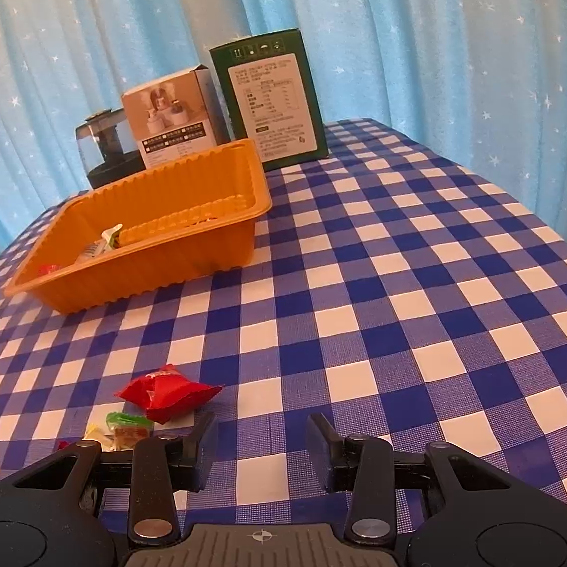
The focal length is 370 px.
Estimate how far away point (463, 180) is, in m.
0.370
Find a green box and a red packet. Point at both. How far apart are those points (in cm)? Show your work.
Green box: at (272, 95), depth ≈ 43.8 cm
Red packet: at (168, 390), depth ≈ 20.6 cm
Difference across the image ≈ 36.6 cm
Depth difference = 43.8 − 20.6 = 23.2 cm
Straight-line distance = √(difference across the image² + depth difference²) = √(36.6² + 23.2²) = 43.3 cm
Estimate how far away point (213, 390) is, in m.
0.218
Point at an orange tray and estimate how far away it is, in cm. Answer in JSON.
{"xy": [164, 265], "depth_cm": 31.9}
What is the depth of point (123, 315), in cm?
32.9
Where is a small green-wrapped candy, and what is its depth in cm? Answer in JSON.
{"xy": [129, 425], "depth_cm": 20.9}
